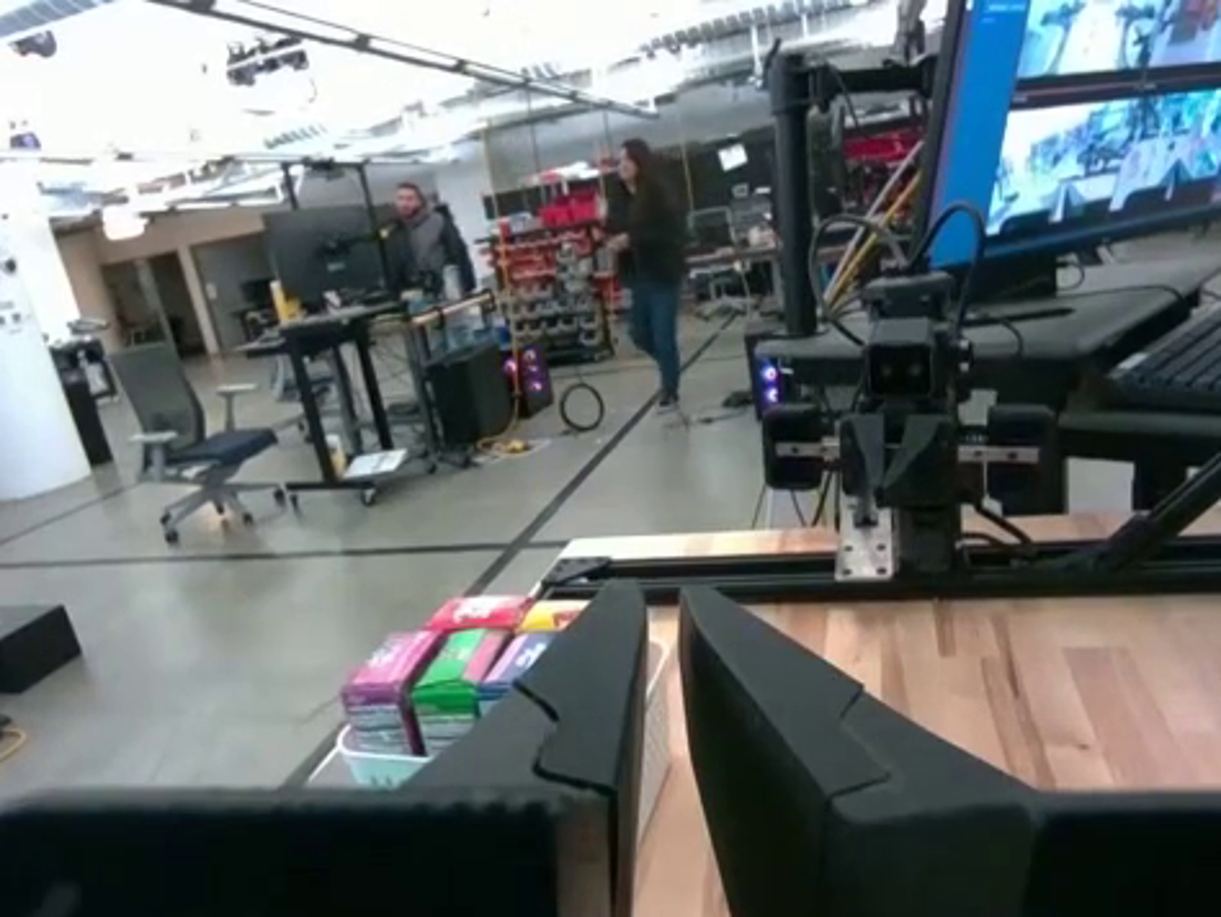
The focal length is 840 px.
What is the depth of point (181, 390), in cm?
349.8
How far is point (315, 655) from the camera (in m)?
2.33
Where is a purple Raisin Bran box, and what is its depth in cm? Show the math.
Position in the image: (379, 686)
Endpoints: (376, 750), (397, 633)
Size in the image = √((397 - 376)² + (750 - 633)²) = 119 px
Actual size ≈ 7.2 cm
Distance = focal length × actual size / size in the image = 840 × 7.2 / 119 = 50.8 cm
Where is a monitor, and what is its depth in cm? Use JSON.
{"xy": [1119, 91], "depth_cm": 84.0}
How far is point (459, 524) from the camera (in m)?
3.02
